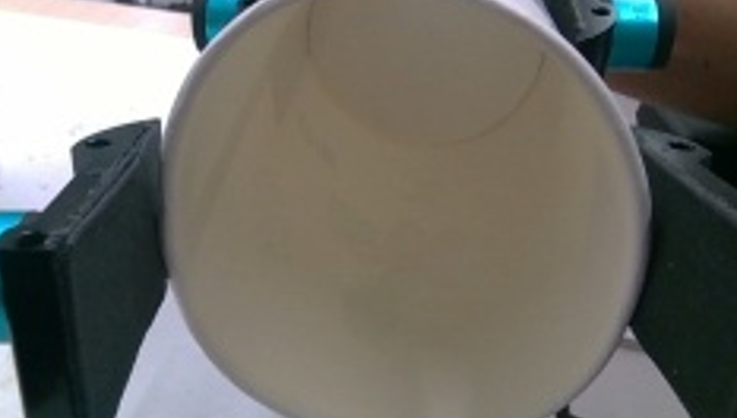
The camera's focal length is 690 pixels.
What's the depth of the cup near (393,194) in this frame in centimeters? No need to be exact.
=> 14
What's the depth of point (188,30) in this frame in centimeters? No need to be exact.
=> 51
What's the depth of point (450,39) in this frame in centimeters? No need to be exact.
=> 14
